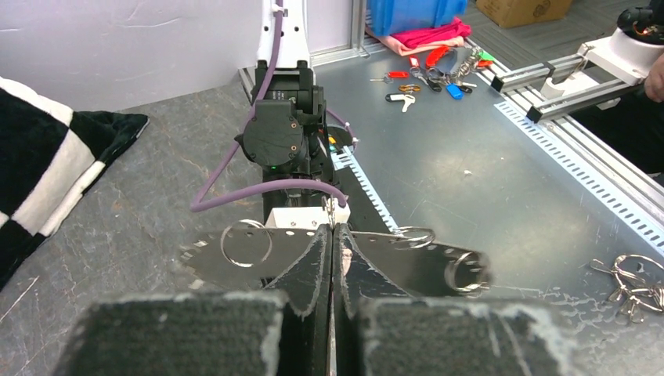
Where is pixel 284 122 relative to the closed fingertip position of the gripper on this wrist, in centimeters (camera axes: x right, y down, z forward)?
(-4.8, -8.1, 16.8)

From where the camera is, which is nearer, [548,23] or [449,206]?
[449,206]

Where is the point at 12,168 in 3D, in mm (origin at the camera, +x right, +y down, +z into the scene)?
(-428, -28, 442)

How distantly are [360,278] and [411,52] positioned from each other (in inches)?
32.62

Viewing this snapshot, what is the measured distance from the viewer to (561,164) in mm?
606

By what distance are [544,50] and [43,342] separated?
2.963m

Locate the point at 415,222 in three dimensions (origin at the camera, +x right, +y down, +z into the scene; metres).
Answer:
(0.122, 0.051, 0.528)

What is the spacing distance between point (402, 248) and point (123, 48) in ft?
2.406

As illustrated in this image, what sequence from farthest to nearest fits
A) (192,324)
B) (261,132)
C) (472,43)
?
(472,43) > (261,132) > (192,324)

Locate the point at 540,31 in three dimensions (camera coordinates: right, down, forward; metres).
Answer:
(1.569, -1.216, 2.585)

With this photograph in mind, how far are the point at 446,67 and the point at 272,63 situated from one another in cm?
54.6

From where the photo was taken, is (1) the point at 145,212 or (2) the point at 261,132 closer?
(2) the point at 261,132

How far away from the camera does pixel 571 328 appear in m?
0.428

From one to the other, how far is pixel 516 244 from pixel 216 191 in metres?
0.481

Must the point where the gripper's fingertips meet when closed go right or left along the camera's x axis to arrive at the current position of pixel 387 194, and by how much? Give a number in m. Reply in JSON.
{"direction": "right", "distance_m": 0.084}

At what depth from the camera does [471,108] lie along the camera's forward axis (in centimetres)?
70.1

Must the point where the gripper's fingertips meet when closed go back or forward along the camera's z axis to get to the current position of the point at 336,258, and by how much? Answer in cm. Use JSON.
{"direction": "back", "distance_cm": 4.2}

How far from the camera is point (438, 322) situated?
0.032m

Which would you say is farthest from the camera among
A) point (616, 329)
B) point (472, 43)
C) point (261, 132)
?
point (472, 43)

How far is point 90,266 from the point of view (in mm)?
475

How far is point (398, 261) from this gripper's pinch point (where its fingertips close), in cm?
3.4

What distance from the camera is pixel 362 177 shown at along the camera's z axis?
0.582 metres

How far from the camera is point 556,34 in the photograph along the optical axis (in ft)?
8.416

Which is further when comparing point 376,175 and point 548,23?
point 548,23

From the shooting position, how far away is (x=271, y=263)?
16.4cm

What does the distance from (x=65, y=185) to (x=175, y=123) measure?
219 mm

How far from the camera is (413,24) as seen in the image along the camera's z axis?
32.68 inches
